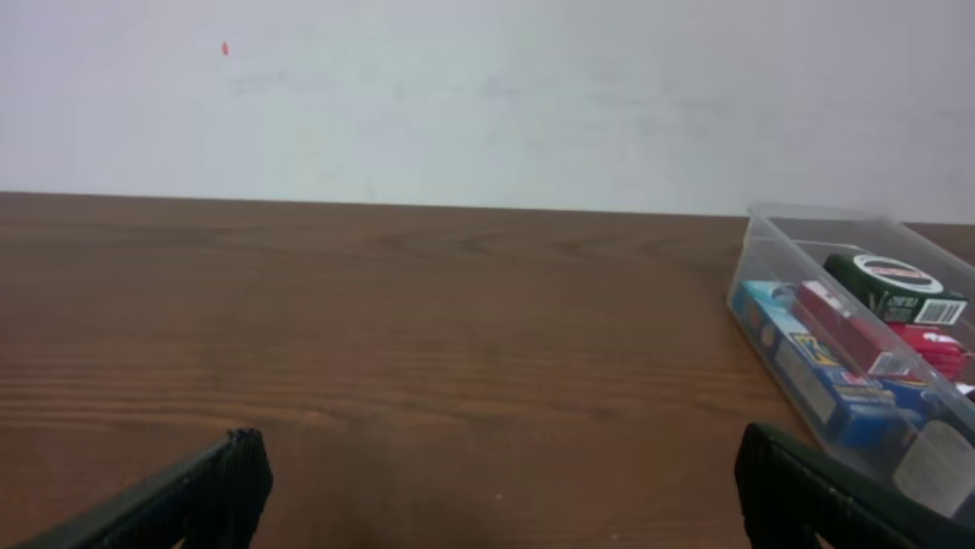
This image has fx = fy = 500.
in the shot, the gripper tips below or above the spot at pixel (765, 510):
above
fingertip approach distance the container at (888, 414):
166 mm
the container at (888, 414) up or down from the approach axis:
down
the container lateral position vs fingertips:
250 mm to the right
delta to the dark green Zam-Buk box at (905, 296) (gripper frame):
283 mm to the right / 87 mm down / 223 mm forward
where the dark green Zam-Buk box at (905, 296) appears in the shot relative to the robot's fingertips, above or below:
above
